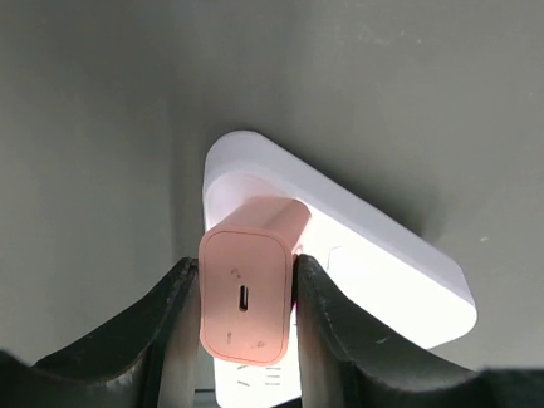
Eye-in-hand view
Pixel x=393, y=29 lies at roughly 0.173 m from the camera.
Pixel x=221, y=5 lies at roughly 0.158 m from the camera.
Pixel x=539, y=108 lies at roughly 0.206 m from the camera.
